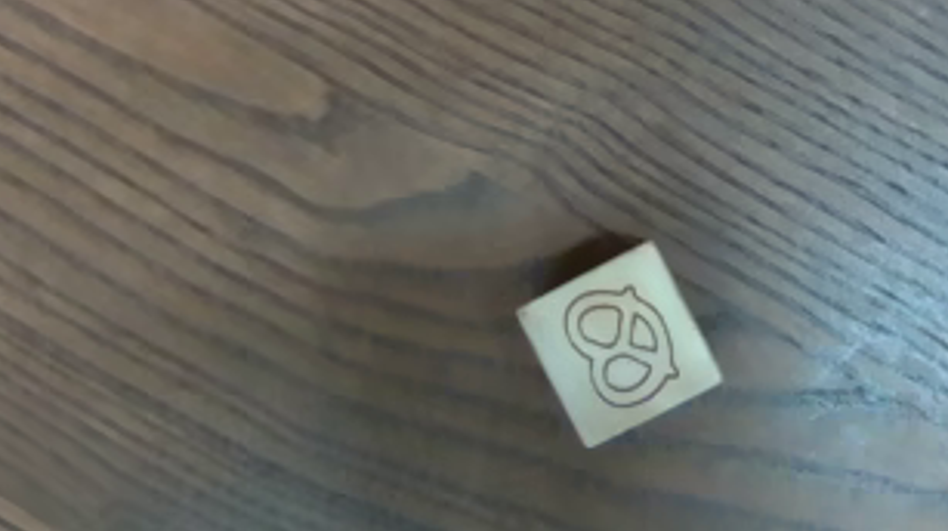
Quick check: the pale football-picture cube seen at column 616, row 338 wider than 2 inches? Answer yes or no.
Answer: No.
